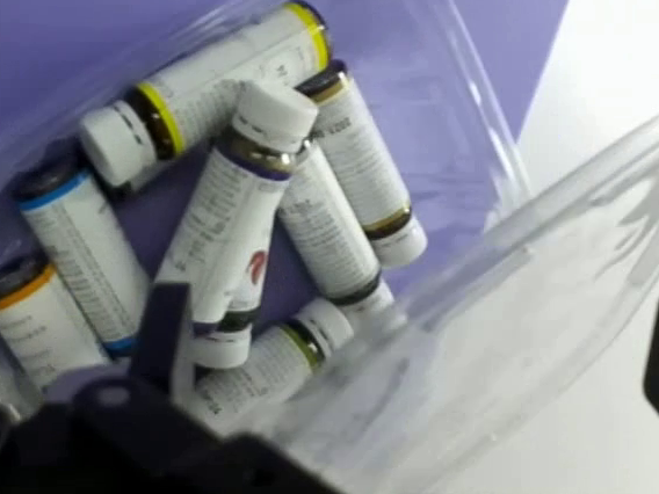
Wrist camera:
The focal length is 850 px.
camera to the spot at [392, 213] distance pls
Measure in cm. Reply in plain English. Looking through the camera, the spot at [392, 213] is about 31.1 cm away.
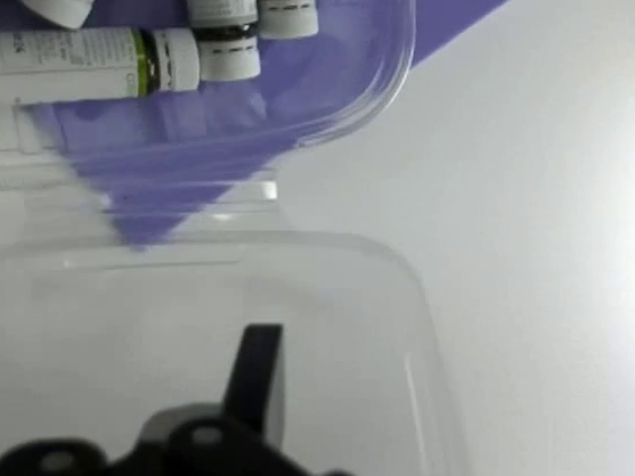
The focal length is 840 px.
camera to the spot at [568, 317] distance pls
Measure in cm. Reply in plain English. Looking through the camera, the spot at [568, 317] is about 42.3 cm away.
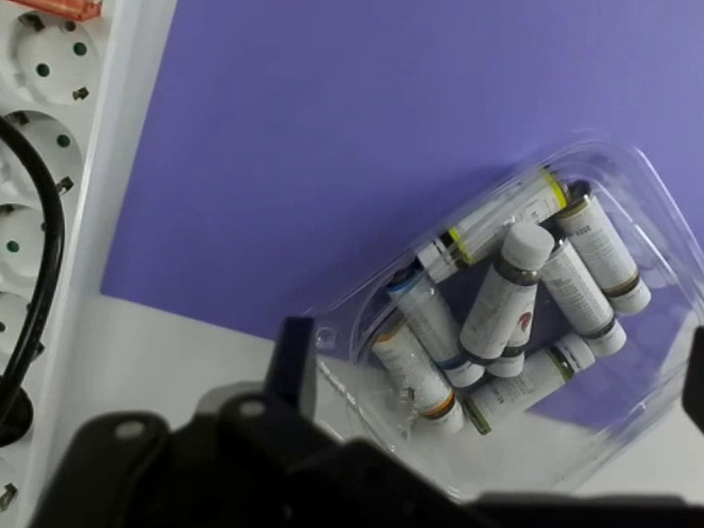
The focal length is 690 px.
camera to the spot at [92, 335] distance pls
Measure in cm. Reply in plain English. Looking through the camera, the spot at [92, 335] is about 37.4 cm away.
